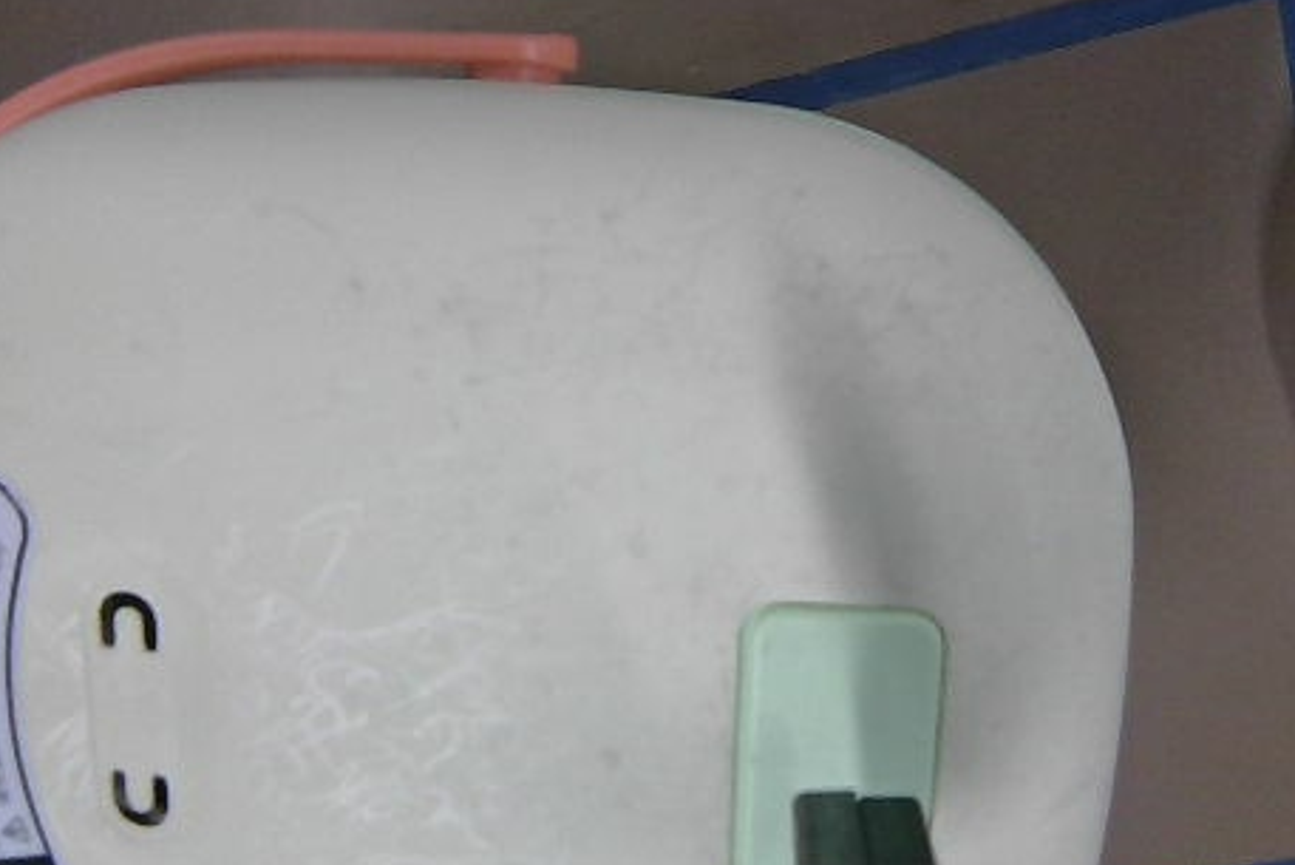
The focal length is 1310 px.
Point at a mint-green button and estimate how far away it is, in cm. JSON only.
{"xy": [831, 713], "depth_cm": 16.8}
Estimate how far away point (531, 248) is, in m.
0.162
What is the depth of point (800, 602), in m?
0.166
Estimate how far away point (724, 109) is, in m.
0.174
